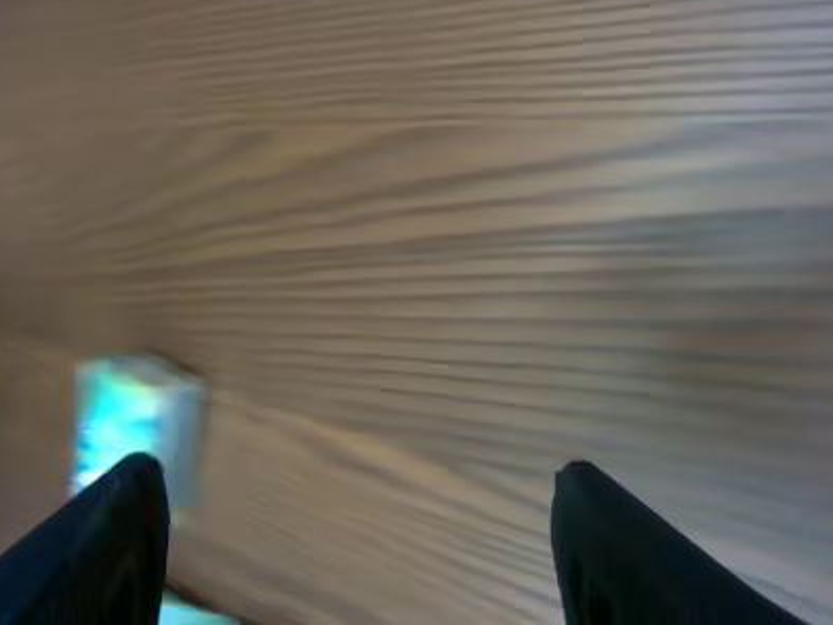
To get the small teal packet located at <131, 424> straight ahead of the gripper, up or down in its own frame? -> To aim directly at the small teal packet located at <131, 424>, the end effector must shift, in its own frame, down.
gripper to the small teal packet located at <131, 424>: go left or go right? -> Left, I think.
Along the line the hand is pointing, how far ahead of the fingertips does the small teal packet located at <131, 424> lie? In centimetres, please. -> The small teal packet located at <131, 424> is 16.9 cm ahead.
